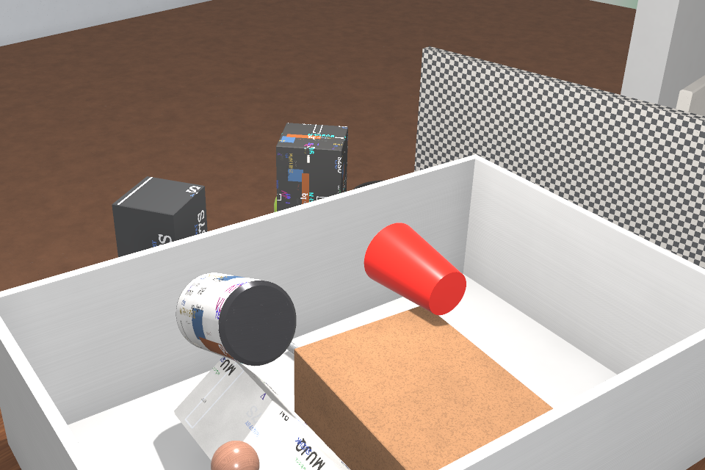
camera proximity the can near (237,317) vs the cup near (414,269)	can
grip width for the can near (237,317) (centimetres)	6.8
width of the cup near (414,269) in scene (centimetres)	6.0
